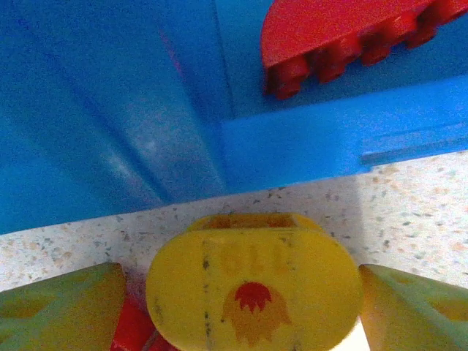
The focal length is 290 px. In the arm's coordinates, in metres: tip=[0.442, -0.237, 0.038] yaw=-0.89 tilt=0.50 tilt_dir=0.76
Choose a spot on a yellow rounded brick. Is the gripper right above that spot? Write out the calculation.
Yellow rounded brick: at (254, 282)
Spot straight below the gripper: (237, 279)
Offset right in the picture ≈ 0.005 m
Offset up in the picture ≈ 0.003 m
Picture right, in the arm's axes = (cos(yaw), sin(yaw)) = (cos(-0.89), sin(-0.89)) = (0.629, -0.777)
Picture up, in the arm's axes = (-sin(yaw), cos(yaw)) = (0.777, 0.629)
Move = offset right · picture right + offset up · picture up = 0.005 · (0.629, -0.777) + 0.003 · (0.777, 0.629) = (0.005, -0.002) m
Target = tip + move = (0.442, -0.237) + (0.005, -0.002) = (0.447, -0.239) m
Distance to move = √(0.005² + (-0.002)²) = 0.005 m
Lined up (within 0.02 m)? 0.005 < 0.02, so yes
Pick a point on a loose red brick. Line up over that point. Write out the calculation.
Loose red brick: at (131, 330)
Spot straight below the gripper: (237, 279)
Offset right in the picture ≈ -0.039 m
Offset up in the picture ≈ -0.023 m
Picture right, in the arm's axes = (cos(yaw), sin(yaw)) = (cos(-0.89), sin(-0.89)) = (0.629, -0.777)
Picture up, in the arm's axes = (-sin(yaw), cos(yaw)) = (0.777, 0.629)
Move = offset right · picture right + offset up · picture up = -0.039 · (0.629, -0.777) + (-0.023) · (0.777, 0.629) = (-0.042, 0.016) m
Target = tip + move = (0.442, -0.237) + (-0.042, 0.016) = (0.400, -0.221) m
Distance to move = √((-0.042)² + 0.016²) = 0.045 m
Lined up before the move (within 0.02 m)? 0.045 ≥ 0.02, so no
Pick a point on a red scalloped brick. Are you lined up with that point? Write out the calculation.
Red scalloped brick: at (344, 36)
Spot straight below the gripper: (237, 279)
Offset right in the picture ≈ 0.029 m
Offset up in the picture ≈ 0.071 m
Picture right, in the arm's axes = (cos(yaw), sin(yaw)) = (cos(-0.89), sin(-0.89)) = (0.629, -0.777)
Picture up, in the arm's axes = (-sin(yaw), cos(yaw)) = (0.777, 0.629)
Move = offset right · picture right + offset up · picture up = 0.029 · (0.629, -0.777) + 0.071 · (0.777, 0.629) = (0.073, 0.022) m
Target = tip + move = (0.442, -0.237) + (0.073, 0.022) = (0.515, -0.215) m
Distance to move = √(0.073² + 0.022²) = 0.076 m
Lined up (within 0.02 m)? 0.076 ≥ 0.02, so no
